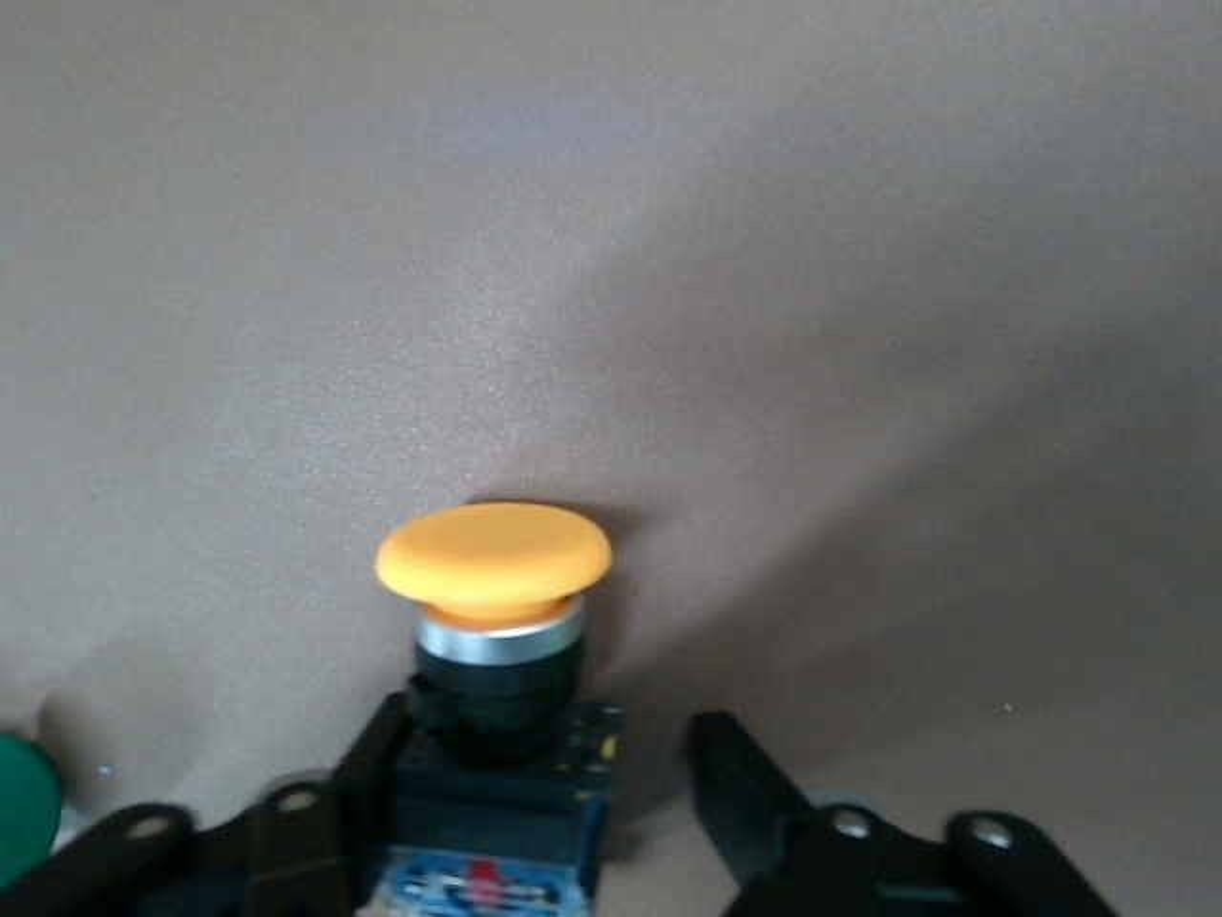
Does the green button have to shift right or left so it's in the horizontal middle of the photo? right
To reach the green button, which vertical direction in the picture must the orange-yellow-capped push-button travel? down
Given the green button, is the orange-yellow-capped push-button left or right of it in the image? right
